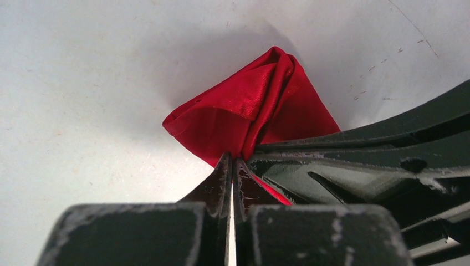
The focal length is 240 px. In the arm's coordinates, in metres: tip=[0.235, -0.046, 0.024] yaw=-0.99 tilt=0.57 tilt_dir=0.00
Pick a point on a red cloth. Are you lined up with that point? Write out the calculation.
Red cloth: at (263, 107)
Where the gripper would land: (225, 149)
Offset right in the picture ≈ 0.016 m
Offset up in the picture ≈ 0.036 m
Picture right, in the arm's axes = (cos(yaw), sin(yaw)) = (cos(-0.99), sin(-0.99)) = (0.549, -0.836)
Picture up, in the arm's axes = (-sin(yaw), cos(yaw)) = (0.836, 0.549)
Move = offset right · picture right + offset up · picture up = 0.016 · (0.549, -0.836) + 0.036 · (0.836, 0.549) = (0.039, 0.006) m
New position = tip + move = (0.235, -0.046) + (0.039, 0.006) = (0.274, -0.040) m
Length of the move = √(0.039² + 0.006²) = 0.039 m
Lined up (within 0.02 m)? 0.039 ≥ 0.02, so no
